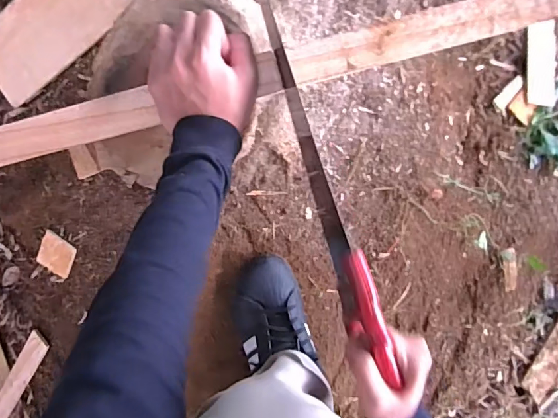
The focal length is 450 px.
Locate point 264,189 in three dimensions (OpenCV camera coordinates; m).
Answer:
(-0.022, -0.026, 0.639)

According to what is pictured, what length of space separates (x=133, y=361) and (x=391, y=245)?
0.53 metres

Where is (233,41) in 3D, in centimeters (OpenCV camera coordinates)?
(-4.4, -15.4, 43.4)

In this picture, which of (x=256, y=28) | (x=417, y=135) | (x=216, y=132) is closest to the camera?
(x=216, y=132)

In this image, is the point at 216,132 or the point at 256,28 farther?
the point at 256,28

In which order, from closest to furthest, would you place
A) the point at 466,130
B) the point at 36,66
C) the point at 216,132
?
the point at 216,132, the point at 36,66, the point at 466,130

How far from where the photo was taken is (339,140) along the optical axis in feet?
2.15

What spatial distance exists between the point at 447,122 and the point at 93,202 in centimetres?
55.2

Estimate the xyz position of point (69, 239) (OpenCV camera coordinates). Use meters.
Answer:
(-0.315, 0.047, 0.653)

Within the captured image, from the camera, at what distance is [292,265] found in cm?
66.2

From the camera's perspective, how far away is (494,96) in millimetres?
800

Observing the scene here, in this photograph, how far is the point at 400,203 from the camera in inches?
27.37

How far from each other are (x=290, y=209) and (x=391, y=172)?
0.16 m

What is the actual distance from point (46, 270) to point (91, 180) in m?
0.19

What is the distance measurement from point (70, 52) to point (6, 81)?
10.5 cm

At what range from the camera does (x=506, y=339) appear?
0.83m

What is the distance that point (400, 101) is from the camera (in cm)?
68.8

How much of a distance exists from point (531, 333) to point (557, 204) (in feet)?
0.80

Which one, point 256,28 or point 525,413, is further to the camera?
point 525,413

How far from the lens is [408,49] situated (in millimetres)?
466

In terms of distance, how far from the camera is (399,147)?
2.252 feet

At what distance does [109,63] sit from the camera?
0.46 m

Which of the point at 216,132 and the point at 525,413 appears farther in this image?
the point at 525,413
